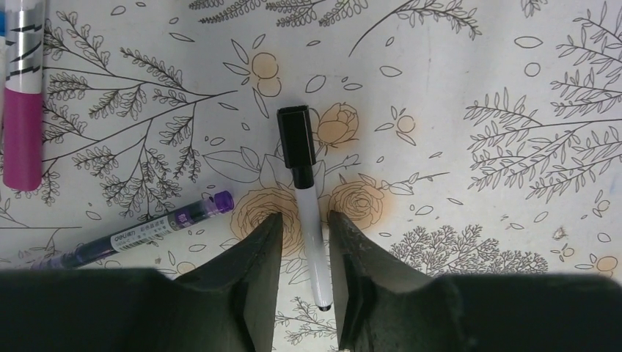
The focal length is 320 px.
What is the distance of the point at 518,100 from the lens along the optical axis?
0.134 metres

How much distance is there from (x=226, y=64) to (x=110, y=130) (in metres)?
0.058

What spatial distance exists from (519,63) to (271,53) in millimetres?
101

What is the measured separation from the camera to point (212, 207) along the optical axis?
13.9 cm

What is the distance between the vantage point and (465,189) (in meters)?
0.148

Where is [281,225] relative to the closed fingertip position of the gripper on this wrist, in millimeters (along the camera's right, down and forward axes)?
(-11, 1, -17)

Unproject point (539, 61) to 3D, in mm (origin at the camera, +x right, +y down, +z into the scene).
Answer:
(93, -48, 128)

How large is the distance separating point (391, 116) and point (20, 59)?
0.143 meters

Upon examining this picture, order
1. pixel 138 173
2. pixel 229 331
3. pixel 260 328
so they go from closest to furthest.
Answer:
pixel 229 331, pixel 260 328, pixel 138 173

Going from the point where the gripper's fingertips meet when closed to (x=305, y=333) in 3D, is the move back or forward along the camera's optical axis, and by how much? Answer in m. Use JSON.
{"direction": "forward", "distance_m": 0.030}

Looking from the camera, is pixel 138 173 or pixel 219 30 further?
pixel 138 173

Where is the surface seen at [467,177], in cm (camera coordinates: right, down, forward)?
(7.2, -0.1, 14.6)

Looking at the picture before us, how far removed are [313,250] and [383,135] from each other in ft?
0.207

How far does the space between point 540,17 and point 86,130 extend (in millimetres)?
191

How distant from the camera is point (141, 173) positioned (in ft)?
0.462

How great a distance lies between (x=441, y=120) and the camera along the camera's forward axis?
0.136m

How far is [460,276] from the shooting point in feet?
0.111

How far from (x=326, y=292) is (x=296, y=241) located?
33 mm

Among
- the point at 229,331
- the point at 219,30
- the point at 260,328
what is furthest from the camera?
the point at 219,30

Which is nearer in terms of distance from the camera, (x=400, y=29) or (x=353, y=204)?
(x=400, y=29)

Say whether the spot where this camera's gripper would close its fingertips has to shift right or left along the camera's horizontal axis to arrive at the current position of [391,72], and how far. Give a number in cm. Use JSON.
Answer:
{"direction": "right", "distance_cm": 3.4}

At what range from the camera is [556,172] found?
0.147m

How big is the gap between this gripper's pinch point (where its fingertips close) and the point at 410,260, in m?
0.059

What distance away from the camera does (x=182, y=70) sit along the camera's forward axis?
0.411 feet

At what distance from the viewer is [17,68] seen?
116 mm

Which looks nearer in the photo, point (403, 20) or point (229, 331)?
point (229, 331)

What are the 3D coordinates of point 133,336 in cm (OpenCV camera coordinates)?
(-1.8, 1.6, 3.1)
